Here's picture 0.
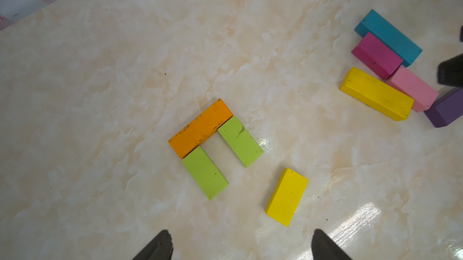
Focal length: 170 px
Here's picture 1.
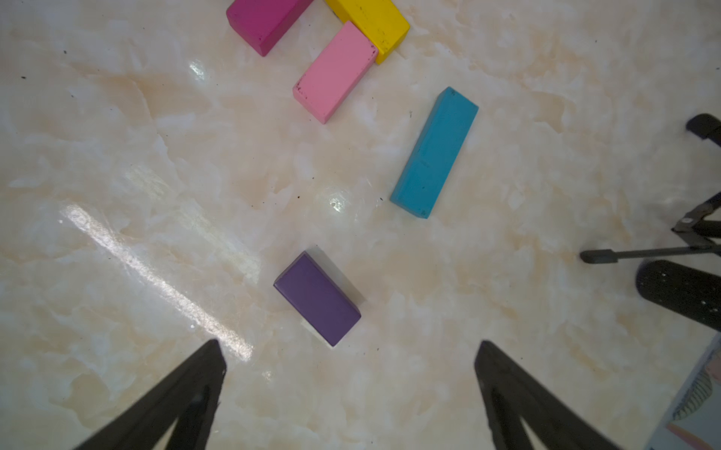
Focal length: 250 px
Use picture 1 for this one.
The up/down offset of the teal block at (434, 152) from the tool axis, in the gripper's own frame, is four centimetres up.
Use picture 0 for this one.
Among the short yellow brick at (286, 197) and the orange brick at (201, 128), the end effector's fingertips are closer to the short yellow brick.
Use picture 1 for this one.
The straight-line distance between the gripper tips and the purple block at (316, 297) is nine centimetres.
